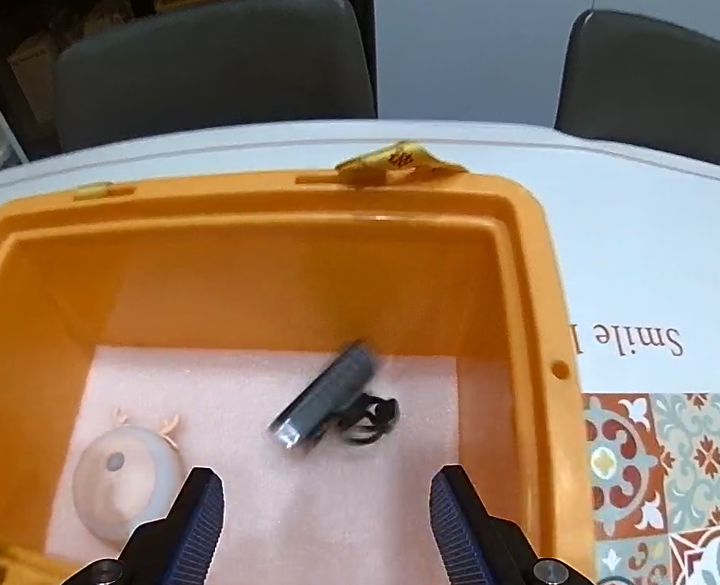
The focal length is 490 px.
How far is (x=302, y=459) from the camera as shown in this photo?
0.272 m

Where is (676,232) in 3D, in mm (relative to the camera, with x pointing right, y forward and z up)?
(303, 396, 67)

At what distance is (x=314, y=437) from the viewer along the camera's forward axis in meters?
0.273

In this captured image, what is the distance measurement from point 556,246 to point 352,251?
224 millimetres

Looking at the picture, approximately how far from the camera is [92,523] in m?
0.221

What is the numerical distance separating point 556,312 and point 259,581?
20.7cm

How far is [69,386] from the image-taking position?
28.5cm

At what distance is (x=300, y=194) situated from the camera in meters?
0.214

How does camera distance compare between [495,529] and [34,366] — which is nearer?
[495,529]

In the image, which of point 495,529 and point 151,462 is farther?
point 151,462

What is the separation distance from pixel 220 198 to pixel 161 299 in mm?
89

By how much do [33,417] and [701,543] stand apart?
0.441m

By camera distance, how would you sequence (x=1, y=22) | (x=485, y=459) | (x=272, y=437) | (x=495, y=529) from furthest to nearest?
(x=1, y=22), (x=272, y=437), (x=485, y=459), (x=495, y=529)

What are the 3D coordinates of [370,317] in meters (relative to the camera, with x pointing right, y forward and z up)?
(0.006, 0.275, -0.014)

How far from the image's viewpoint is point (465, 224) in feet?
0.706

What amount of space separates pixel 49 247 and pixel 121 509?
0.498ft

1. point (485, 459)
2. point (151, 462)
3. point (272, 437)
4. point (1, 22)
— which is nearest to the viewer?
point (485, 459)

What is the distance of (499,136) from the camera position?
471 mm

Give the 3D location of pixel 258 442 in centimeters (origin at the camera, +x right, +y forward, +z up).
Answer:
(-6.1, 27.8, -8.9)

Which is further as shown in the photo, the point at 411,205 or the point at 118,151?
the point at 118,151

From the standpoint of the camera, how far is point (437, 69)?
81.2 cm

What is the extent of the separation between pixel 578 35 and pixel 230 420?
0.489m

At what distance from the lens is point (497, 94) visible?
850mm
